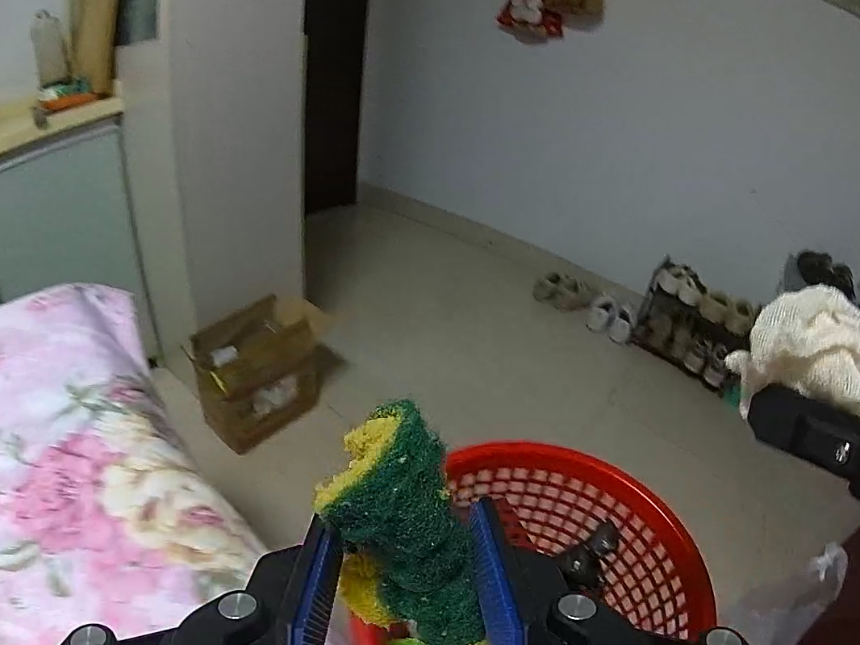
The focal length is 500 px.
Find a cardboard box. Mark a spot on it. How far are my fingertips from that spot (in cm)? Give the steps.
Where the fingertips would meet: pixel (400, 522), depth ≈ 13.1 cm
Cardboard box: pixel (257, 374), depth ≈ 104.8 cm
Ahead = object depth - fingertip depth = 104.8 - 13.1 = 91.7 cm
Right of the fingertips ≈ -31.0 cm
Down from the fingertips ≈ -7.5 cm
Total distance = √(ahead² + right² + down²) = √(91.7² + (-31.0)² + (-7.5)²) = 97.1 cm
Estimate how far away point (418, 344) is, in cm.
150.3
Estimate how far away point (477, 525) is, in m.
0.109
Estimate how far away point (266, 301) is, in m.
1.162
